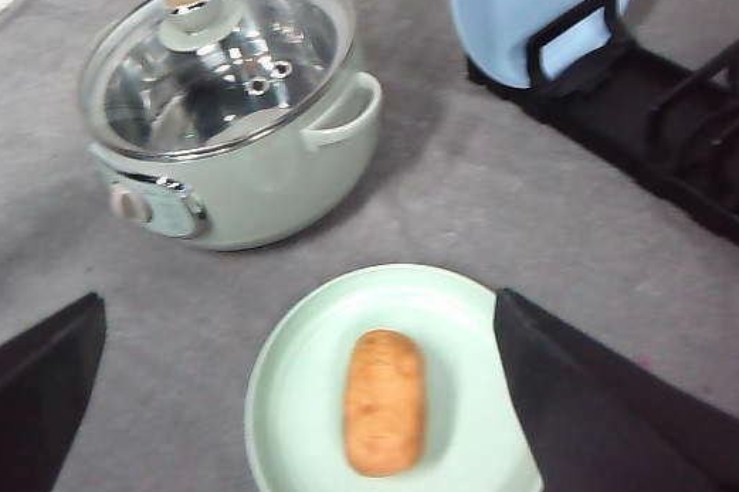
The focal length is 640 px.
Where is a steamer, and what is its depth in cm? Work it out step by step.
Position in the image: (288, 189)
Endpoints: (95, 158), (361, 63)
Apparent size = sqrt((361 - 95)**2 + (158 - 63)**2) = 282 px
Actual size ~ 22.3 cm
Depth = focal length * actual size / apparent size = 640 * 22.3 / 282 = 50.6 cm
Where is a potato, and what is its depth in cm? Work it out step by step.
Position in the image: (386, 401)
Endpoints: (343, 403), (424, 403)
Apparent size = 424 - 343 = 81 px
Actual size ~ 4.9 cm
Depth = focal length * actual size / apparent size = 640 * 4.9 / 81 = 38.7 cm
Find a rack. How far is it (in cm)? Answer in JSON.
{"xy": [657, 133], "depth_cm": 48.4}
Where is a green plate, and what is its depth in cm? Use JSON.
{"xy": [302, 375], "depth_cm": 46.1}
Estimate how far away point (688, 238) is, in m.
0.470
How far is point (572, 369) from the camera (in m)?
0.095
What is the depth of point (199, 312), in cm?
52.8
